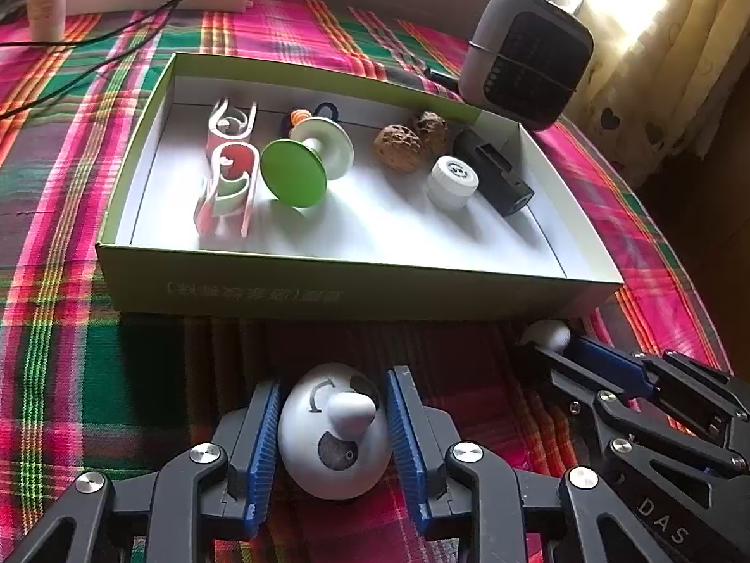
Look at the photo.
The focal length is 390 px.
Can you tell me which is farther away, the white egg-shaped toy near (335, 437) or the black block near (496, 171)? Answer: Probably the black block.
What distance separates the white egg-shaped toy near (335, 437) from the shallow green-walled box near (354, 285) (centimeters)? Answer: Approximately 5.0 cm.
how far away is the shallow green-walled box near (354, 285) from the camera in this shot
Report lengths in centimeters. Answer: 13.0 cm from the camera.
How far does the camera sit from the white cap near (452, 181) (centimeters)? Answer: Roughly 20.0 cm.
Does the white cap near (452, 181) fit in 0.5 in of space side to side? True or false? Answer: false
